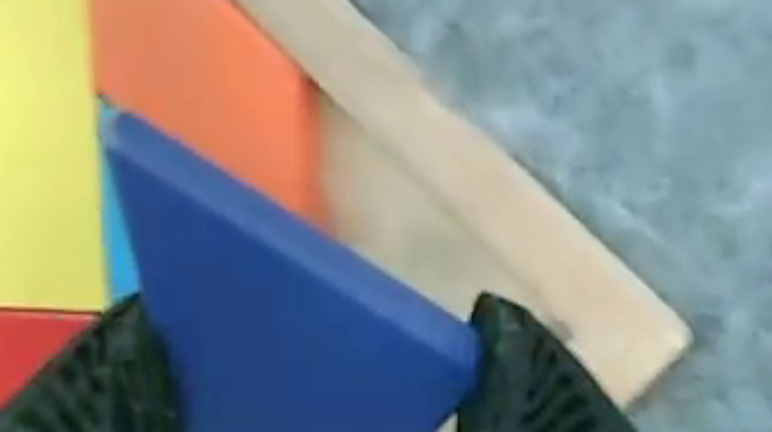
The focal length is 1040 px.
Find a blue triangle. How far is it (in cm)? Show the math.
Pixel: (320, 368)
Edge pixels: (176, 374), (431, 305)
Span in pixels = √((431 − 176)² + (374 − 305)²) = 264 px
Actual span ≈ 3.0 cm
Depth = focal length × actual span / span in pixels = 1040 × 3.0 / 264 = 11.8 cm
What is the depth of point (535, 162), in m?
0.139
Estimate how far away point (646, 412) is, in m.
0.134
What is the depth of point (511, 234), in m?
0.134
